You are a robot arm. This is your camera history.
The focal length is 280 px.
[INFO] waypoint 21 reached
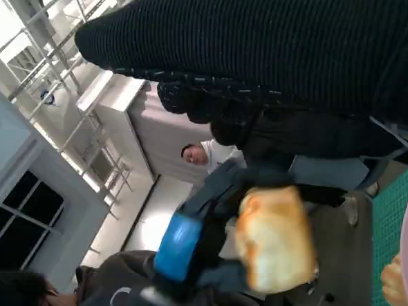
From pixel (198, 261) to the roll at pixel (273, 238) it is 0.076 meters.
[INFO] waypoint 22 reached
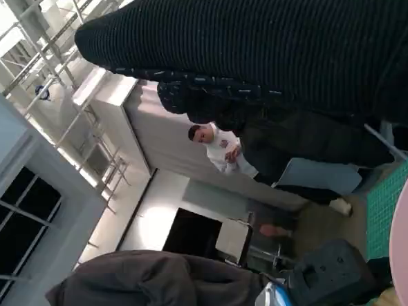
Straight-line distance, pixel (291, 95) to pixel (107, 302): 0.835 meters.
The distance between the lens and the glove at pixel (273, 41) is 0.060 meters.
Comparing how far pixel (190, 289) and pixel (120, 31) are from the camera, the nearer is pixel (120, 31).
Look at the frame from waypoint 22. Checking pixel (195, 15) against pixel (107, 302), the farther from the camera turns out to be pixel (107, 302).
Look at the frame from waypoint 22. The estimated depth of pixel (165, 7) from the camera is 0.069 meters.
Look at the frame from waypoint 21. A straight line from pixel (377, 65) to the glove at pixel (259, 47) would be 0.025 meters long.
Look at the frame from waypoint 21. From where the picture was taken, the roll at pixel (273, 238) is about 0.171 meters away.
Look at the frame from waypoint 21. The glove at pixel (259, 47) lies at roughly 0.064 meters from the camera.
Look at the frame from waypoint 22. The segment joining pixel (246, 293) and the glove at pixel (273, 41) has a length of 0.803 meters.
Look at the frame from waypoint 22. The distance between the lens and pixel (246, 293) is 0.748 meters.
